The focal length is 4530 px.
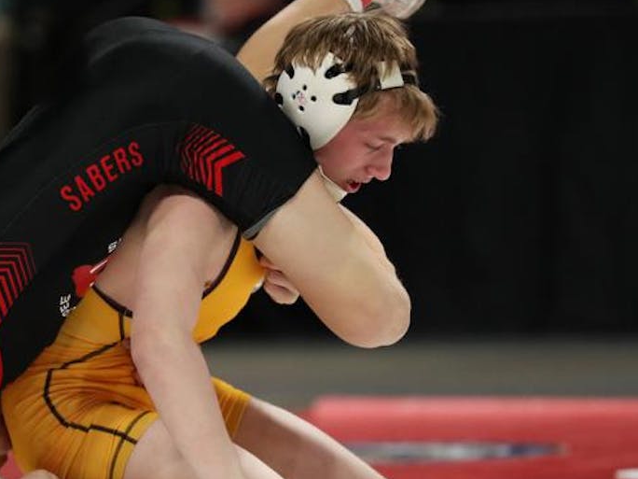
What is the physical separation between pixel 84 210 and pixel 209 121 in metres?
0.20

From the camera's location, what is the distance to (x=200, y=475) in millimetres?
5335

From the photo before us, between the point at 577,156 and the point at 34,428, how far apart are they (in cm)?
1046

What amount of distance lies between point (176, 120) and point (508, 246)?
10.8 m

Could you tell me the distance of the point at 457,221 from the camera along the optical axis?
16.5 metres

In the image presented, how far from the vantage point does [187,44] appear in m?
5.77

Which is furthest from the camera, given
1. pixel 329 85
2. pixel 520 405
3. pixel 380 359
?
pixel 380 359

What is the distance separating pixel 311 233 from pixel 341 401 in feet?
19.8

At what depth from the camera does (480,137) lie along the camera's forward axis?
1641 centimetres

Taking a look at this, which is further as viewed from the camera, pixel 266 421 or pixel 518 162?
pixel 518 162

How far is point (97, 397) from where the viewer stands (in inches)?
235

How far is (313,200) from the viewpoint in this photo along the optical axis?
559 cm

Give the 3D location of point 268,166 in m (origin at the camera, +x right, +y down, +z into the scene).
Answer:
(-0.06, -0.09, 5.53)

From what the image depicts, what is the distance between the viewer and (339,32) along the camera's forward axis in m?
5.68

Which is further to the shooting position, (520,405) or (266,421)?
(520,405)

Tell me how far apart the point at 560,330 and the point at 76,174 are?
36.1 ft

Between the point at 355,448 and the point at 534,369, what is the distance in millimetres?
4490

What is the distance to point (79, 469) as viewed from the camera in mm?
5843

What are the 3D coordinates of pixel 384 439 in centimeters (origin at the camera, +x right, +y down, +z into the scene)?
(14, 44, 988)

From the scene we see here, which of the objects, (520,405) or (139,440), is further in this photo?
(520,405)

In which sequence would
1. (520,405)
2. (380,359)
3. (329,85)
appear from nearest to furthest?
(329,85), (520,405), (380,359)

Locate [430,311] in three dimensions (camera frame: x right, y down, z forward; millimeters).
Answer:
(415, 268, 16901)

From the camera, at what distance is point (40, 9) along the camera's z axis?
17.4 meters
